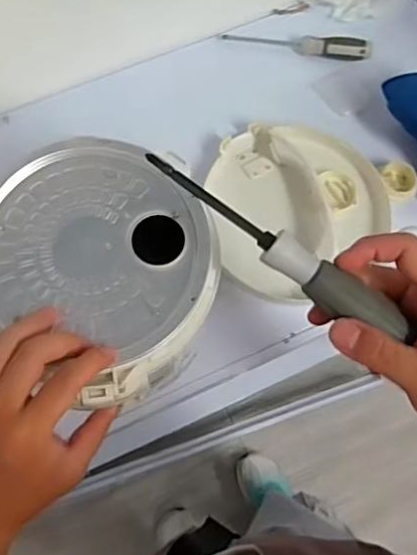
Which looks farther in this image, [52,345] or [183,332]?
[183,332]

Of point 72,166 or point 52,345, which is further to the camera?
point 72,166

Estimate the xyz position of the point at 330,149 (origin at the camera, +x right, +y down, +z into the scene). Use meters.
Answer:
(0.143, -0.153, 0.681)

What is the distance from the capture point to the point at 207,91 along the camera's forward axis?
779 millimetres

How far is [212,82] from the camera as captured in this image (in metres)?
0.773

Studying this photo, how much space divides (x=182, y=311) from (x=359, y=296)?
129 millimetres

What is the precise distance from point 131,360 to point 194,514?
1142 millimetres

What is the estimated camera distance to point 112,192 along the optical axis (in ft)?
1.489

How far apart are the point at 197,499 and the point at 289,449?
0.861 feet

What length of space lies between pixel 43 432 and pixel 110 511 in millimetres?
1154

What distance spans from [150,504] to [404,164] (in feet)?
3.574

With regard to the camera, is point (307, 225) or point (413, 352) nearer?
point (413, 352)

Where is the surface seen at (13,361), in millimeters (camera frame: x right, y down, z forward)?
(-128, 54, 370)

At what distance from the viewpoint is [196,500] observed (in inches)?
57.30

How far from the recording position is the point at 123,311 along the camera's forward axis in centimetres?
42.4

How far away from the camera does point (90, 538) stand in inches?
54.48

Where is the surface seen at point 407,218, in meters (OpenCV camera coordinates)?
(0.263, -0.081, 0.781)

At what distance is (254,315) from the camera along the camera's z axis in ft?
2.084

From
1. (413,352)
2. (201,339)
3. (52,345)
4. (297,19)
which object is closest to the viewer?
(413,352)

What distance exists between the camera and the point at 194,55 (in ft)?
2.490

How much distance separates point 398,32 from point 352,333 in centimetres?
56.5

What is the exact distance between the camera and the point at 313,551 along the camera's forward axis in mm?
604

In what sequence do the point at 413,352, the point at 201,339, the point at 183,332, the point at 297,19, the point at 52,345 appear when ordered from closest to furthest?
the point at 413,352 → the point at 52,345 → the point at 183,332 → the point at 201,339 → the point at 297,19
